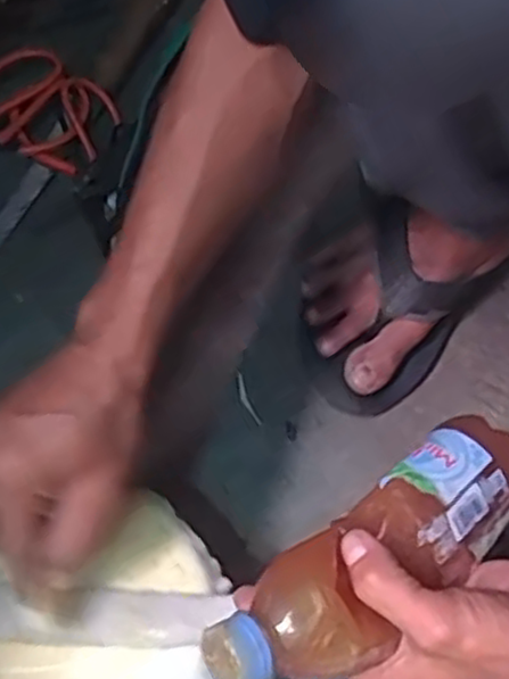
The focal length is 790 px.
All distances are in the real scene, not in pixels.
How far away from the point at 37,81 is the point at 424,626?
1.743 ft

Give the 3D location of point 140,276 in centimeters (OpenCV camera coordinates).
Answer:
(-6.0, -3.3, 40.7)

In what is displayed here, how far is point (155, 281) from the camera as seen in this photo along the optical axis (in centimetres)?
40.8

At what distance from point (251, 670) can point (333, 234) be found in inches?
14.68

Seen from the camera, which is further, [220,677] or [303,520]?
[303,520]

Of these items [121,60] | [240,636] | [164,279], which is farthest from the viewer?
[121,60]

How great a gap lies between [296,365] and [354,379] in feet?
0.17

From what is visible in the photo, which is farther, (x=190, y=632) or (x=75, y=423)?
(x=190, y=632)

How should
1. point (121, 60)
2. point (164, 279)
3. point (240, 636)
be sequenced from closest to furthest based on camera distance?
point (240, 636)
point (164, 279)
point (121, 60)

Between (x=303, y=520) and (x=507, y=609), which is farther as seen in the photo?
(x=303, y=520)

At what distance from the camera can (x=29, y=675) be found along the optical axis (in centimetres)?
45.7

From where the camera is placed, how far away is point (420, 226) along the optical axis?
23.43 inches

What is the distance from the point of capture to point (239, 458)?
0.61 meters

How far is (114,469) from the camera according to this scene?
16.07 inches

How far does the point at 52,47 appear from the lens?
26.81 inches

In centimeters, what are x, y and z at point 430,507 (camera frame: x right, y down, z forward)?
(9.2, 8.8, 42.6)

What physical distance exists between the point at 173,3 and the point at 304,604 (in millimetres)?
539

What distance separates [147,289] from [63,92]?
1.089 feet

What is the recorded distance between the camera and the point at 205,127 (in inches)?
16.42

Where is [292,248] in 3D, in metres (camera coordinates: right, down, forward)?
(0.031, -0.076, 0.658)

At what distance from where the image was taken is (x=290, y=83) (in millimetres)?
423

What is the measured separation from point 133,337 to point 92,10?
41.6 centimetres

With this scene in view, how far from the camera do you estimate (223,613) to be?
448mm
